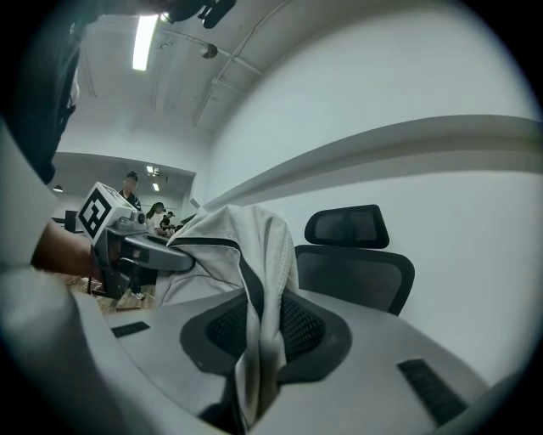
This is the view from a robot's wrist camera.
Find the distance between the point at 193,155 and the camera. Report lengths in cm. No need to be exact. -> Around 200 centimeters.
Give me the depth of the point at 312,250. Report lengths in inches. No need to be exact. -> 23 inches from the camera.
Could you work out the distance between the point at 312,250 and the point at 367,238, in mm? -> Roughly 247 millimeters in a straight line.
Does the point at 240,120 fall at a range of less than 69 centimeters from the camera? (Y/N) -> N
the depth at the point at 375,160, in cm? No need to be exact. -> Roughly 47 centimeters.
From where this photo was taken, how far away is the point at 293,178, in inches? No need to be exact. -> Looks like 33 inches.
